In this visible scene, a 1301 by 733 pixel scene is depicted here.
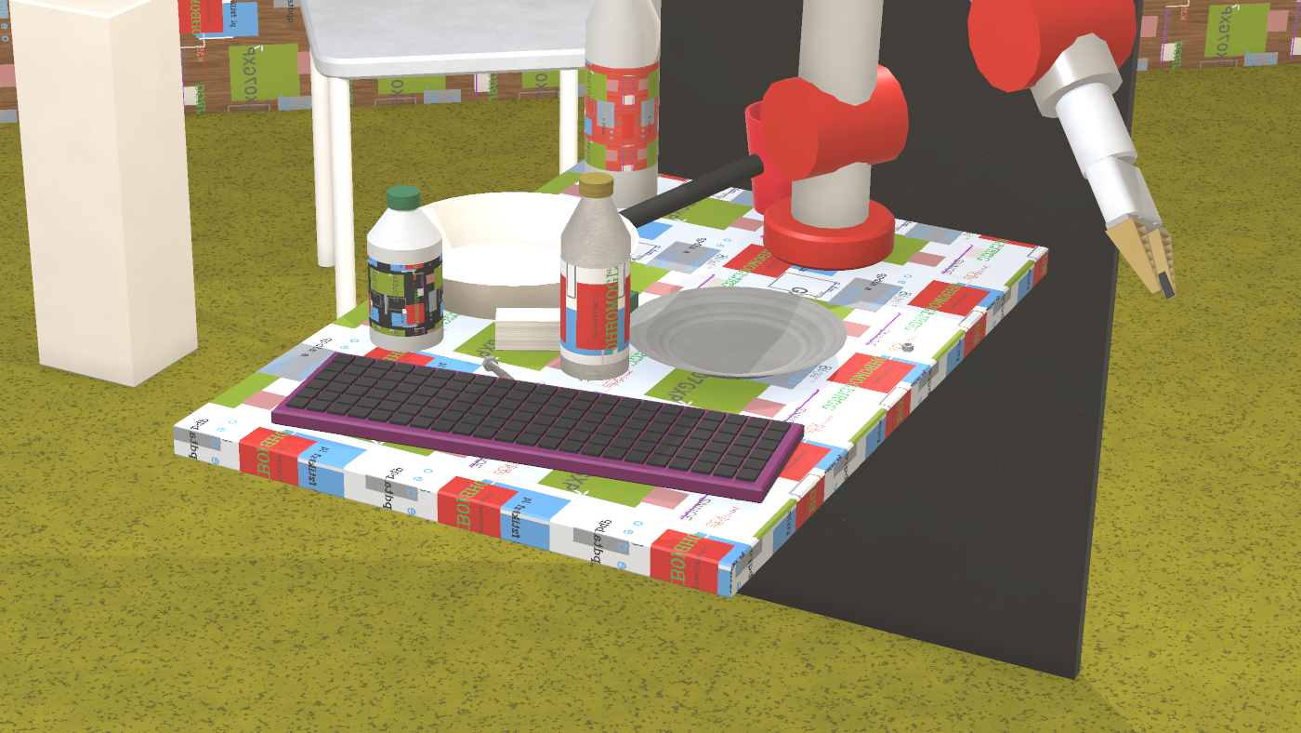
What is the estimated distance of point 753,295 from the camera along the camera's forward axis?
8.315 ft

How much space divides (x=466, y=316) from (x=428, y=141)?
2242 mm

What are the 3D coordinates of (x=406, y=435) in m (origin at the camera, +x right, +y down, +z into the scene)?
(-0.204, 0.058, 2.269)

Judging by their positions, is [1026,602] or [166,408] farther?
[166,408]

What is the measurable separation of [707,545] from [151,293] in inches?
72.01

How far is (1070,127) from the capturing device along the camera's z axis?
231.8 cm

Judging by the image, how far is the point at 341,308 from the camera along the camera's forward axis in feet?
12.558

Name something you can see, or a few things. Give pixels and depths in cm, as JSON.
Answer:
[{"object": "bottle", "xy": [595, 285], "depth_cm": 236.1}, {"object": "block", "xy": [528, 329], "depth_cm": 244.4}]

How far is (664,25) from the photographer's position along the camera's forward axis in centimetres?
304.4

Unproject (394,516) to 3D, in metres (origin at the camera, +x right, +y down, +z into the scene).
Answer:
(-0.326, 0.191, 3.455)

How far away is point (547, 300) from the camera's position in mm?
2502

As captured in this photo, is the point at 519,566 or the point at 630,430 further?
the point at 519,566

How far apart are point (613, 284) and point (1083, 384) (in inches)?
31.34

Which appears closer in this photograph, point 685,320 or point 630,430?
point 630,430

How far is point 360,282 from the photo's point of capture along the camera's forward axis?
4.151m

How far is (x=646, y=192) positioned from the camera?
9.139ft

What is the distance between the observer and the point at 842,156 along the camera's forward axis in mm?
2601

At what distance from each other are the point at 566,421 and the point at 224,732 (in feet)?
2.900
